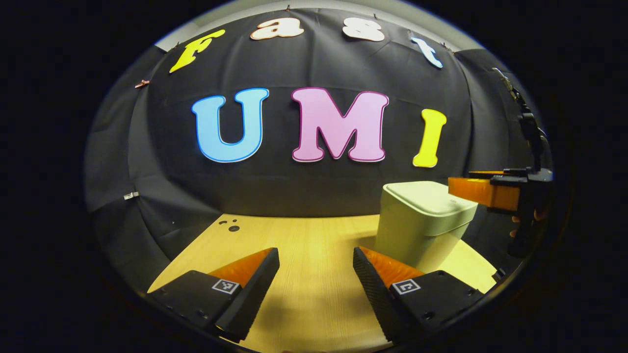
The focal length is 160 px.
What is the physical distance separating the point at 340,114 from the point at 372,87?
196 millimetres

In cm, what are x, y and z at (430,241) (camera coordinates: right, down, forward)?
(19.7, 11.8, 19.5)

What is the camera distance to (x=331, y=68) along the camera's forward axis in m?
0.454

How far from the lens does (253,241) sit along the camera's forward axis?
1.745ft

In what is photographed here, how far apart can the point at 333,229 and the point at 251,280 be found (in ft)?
1.915

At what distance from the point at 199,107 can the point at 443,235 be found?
2.908ft

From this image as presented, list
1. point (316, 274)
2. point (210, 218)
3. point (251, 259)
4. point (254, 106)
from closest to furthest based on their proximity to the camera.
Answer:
point (251, 259) < point (316, 274) < point (254, 106) < point (210, 218)

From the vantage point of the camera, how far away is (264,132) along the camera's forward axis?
0.536 meters

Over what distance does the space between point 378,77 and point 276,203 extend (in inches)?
29.04

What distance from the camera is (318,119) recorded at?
0.530m

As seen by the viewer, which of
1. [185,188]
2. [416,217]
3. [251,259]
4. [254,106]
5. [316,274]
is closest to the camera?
[251,259]

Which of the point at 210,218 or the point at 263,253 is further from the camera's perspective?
the point at 210,218

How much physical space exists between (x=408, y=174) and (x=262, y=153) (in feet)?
2.010

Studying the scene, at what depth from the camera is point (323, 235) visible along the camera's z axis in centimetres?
58.9

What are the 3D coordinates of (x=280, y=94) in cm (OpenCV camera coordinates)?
(-12.6, -36.0, 49.1)

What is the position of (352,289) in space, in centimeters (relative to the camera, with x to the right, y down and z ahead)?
(9.8, 32.8, 31.6)

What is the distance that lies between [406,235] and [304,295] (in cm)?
30.2

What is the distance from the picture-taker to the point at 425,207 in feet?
0.675

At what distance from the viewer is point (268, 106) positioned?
1.656ft

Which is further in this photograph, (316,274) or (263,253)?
(316,274)

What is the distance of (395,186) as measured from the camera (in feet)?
1.115

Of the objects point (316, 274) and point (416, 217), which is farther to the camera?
point (316, 274)

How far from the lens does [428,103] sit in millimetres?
491
